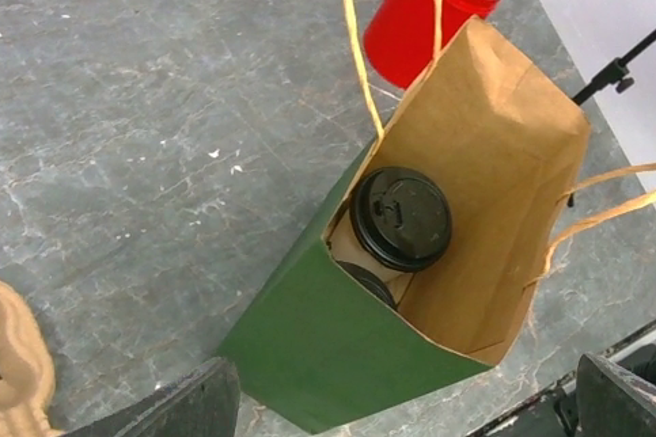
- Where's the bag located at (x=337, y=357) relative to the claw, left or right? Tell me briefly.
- Easy: left.
